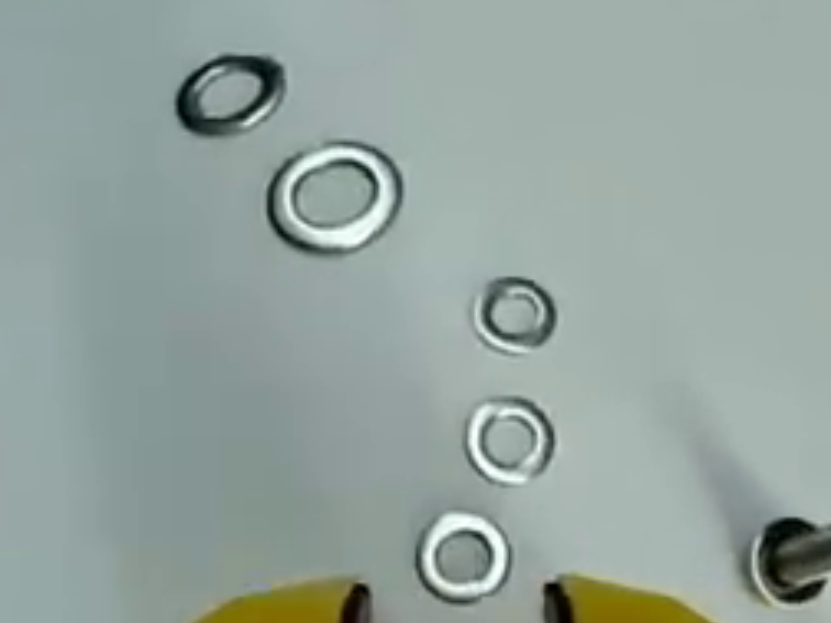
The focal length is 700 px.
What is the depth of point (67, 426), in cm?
15.8
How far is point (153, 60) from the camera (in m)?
0.224
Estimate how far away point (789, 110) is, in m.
0.196
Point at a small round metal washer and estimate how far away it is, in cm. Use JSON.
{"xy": [321, 238], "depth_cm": 18.0}
